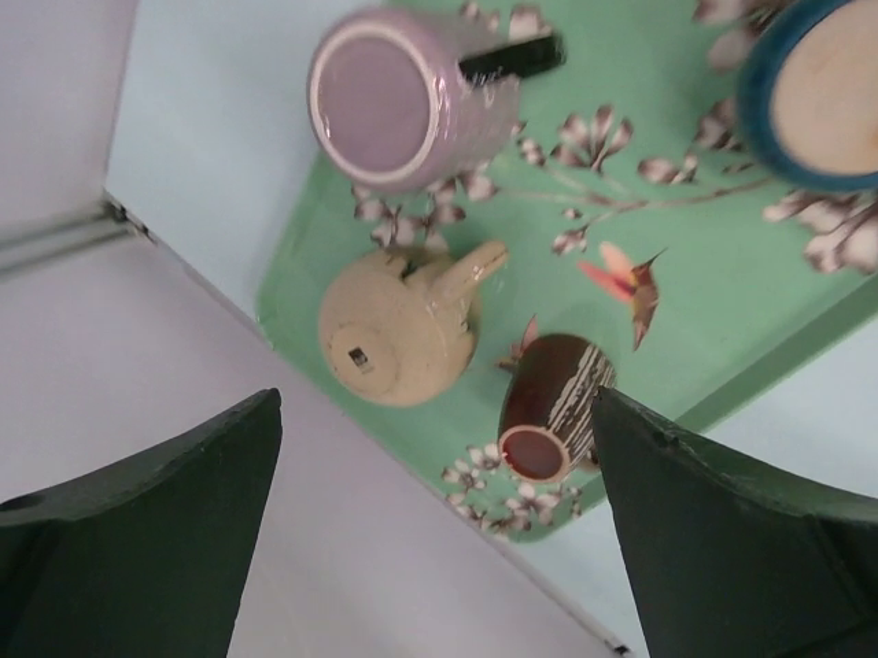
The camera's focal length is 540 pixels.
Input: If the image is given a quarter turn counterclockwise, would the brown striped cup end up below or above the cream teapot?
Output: above
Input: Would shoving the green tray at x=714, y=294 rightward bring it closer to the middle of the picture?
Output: no
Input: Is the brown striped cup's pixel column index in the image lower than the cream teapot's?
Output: no
